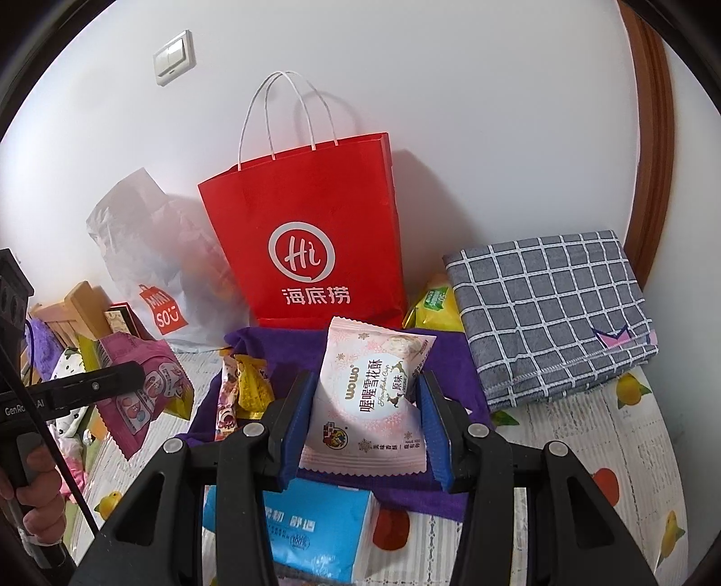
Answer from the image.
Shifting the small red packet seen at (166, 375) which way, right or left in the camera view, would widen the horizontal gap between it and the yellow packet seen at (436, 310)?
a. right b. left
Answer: b. left
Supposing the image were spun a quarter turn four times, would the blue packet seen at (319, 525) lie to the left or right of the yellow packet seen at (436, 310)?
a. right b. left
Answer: b. left
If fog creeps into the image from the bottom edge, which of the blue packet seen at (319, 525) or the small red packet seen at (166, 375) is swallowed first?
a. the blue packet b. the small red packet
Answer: a. the blue packet
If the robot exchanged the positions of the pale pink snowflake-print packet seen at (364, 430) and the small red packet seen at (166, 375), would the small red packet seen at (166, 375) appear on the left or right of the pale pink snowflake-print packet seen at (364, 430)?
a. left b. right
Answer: b. right
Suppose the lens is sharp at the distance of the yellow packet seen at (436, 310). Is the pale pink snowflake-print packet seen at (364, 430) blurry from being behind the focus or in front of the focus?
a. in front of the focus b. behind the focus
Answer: a. in front of the focus
